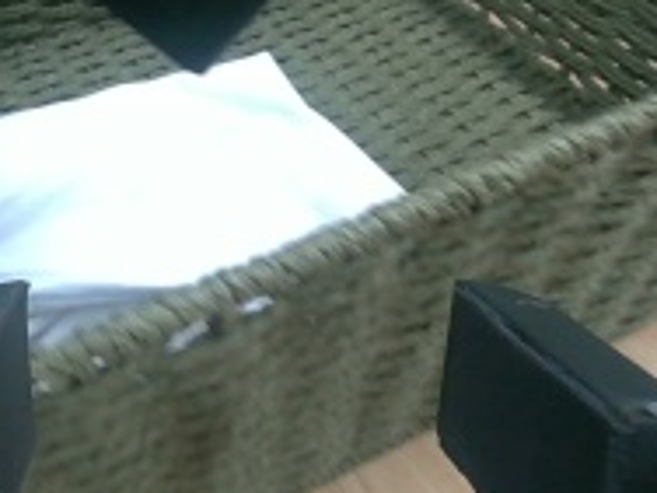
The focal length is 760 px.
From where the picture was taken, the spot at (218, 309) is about 0.119 m away.
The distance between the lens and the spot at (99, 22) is 0.370 m.
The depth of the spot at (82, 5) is 0.357 m.
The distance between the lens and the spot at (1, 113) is 0.318 m.
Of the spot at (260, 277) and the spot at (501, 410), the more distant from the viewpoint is the spot at (260, 277).
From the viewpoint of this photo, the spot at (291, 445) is 0.186 m away.
